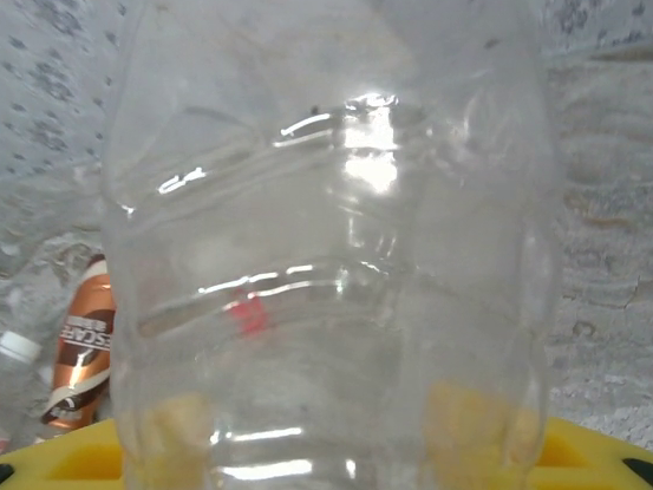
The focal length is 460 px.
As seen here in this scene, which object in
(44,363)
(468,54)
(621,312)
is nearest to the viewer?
(468,54)

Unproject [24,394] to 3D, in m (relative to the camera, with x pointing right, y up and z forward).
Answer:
(-0.268, -0.133, 0.397)

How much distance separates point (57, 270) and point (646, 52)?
61.3 cm

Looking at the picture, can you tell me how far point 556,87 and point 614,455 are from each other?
0.450 m

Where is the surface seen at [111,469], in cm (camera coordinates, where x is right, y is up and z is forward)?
(-3.4, -3.6, 7.2)

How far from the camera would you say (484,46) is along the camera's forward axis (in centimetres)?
29.3

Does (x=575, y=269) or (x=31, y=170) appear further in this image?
(x=31, y=170)

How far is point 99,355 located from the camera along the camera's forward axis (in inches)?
13.81

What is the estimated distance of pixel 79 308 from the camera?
356 millimetres

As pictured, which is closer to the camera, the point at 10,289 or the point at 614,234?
the point at 614,234

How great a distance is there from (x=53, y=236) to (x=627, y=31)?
62.8 cm

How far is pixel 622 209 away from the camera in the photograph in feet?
1.194

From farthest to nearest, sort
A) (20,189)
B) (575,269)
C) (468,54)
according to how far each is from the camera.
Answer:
(20,189) > (575,269) > (468,54)

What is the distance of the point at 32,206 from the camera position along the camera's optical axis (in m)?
0.520

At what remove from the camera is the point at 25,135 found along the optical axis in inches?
20.46

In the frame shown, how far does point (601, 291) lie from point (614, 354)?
1.83 inches

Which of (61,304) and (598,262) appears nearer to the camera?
(598,262)

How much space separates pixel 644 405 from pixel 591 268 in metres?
0.098

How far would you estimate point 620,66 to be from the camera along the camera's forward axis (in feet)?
1.427

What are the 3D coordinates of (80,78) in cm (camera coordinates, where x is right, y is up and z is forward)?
(-25.3, 17.2, 46.1)

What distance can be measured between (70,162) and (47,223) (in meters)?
0.089

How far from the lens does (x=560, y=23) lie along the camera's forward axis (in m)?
0.448

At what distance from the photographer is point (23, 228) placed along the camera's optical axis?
19.83 inches
